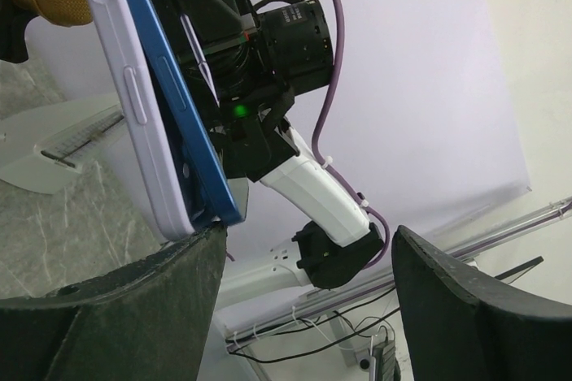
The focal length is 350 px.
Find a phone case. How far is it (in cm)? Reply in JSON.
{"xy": [114, 23], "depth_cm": 10.4}
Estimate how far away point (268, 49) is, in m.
0.280
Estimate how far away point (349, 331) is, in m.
0.898
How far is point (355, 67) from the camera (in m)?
0.750
